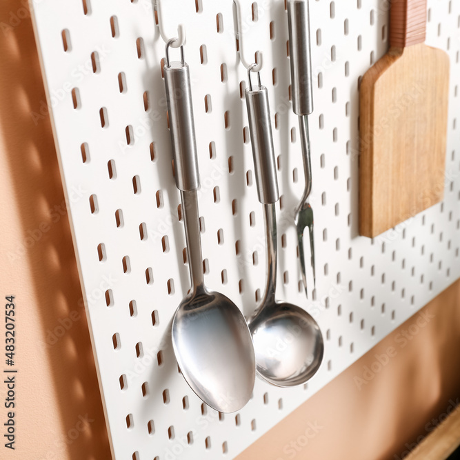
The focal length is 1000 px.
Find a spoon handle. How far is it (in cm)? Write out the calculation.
Location: (184, 159)
Edges: (167, 43), (196, 290)
Apparent span = √((196 − 167)² + (290 − 43)²) = 249 px
True span ≈ 20.0 cm
Distance = focal length × true span / apparent span = 1000 × 20.0 / 249 = 80.3 cm
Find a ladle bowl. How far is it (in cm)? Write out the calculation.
Location: (286, 345)
Edges: (277, 303), (295, 385)
Apparent span = √((295 − 277)² + (385 − 303)²) = 84 px
True span ≈ 8.0 cm
Distance = focal length × true span / apparent span = 1000 × 8.0 / 84 = 95.2 cm
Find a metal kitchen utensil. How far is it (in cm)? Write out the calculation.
Location: (202, 309)
Edges: (169, 41), (224, 411)
Apparent span = √((224 − 169)² + (411 − 41)²) = 374 px
True span ≈ 32.4 cm
Distance = focal length × true span / apparent span = 1000 × 32.4 / 374 = 86.6 cm
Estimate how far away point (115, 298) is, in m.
0.822
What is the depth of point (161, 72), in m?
0.805
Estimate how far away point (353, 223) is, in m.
1.029
